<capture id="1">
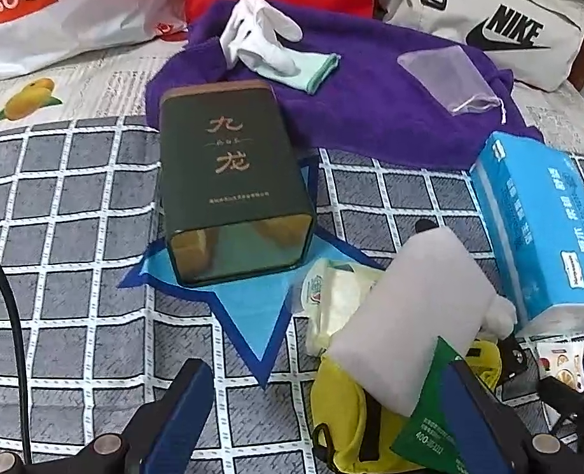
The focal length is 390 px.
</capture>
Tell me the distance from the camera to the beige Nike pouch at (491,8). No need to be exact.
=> 382 mm
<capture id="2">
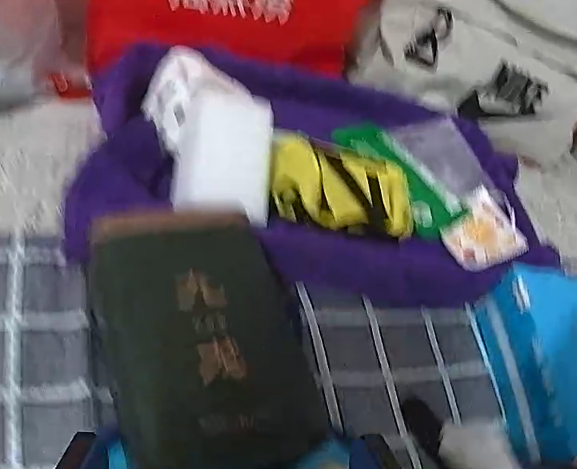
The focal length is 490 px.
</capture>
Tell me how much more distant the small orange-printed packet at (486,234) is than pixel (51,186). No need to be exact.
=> 67 mm
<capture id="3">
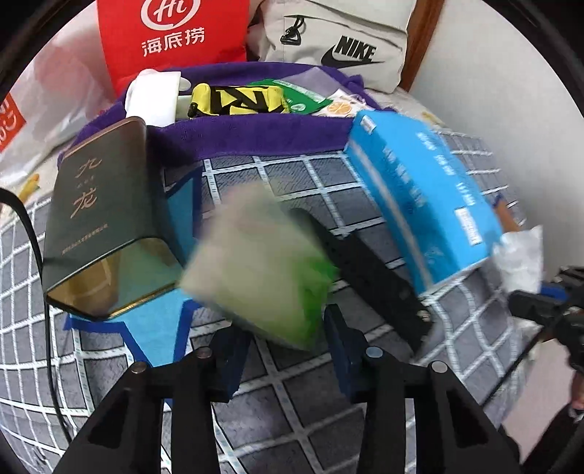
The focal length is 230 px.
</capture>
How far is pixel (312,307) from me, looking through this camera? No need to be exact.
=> 110 mm
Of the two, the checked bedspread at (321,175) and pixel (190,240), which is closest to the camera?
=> pixel (190,240)
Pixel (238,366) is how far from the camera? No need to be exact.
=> 83 mm
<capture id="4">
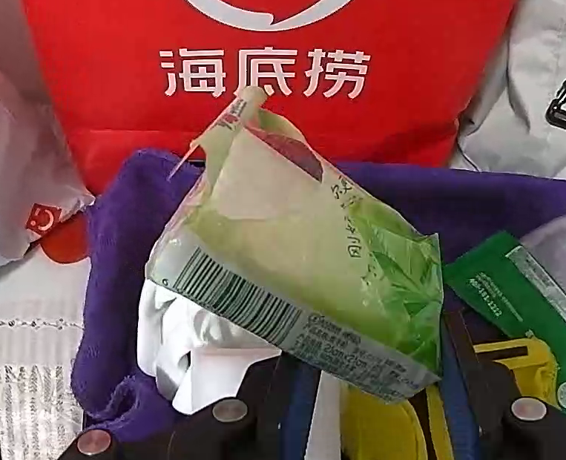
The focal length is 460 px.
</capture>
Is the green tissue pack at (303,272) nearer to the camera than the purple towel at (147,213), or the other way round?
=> the green tissue pack
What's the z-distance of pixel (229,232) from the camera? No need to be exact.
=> 86 mm
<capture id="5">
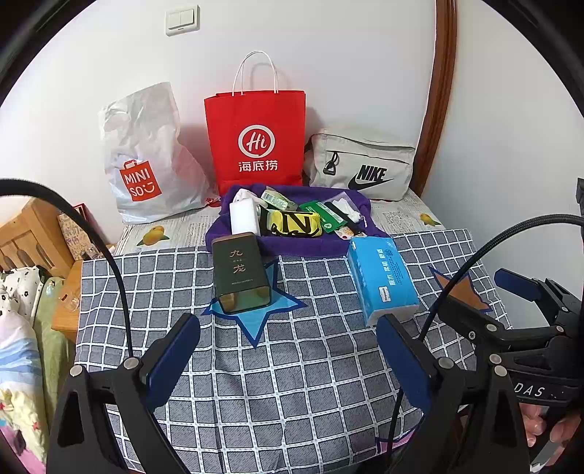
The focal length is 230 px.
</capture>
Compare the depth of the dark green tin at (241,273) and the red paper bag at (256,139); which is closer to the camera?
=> the dark green tin
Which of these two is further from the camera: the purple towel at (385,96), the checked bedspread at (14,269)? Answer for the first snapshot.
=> the purple towel
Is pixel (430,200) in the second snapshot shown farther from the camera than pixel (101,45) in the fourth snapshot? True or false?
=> true
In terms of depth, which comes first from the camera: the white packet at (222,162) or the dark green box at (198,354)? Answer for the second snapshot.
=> the dark green box
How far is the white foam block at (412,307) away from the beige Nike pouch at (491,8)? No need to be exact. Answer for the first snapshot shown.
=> 435 mm
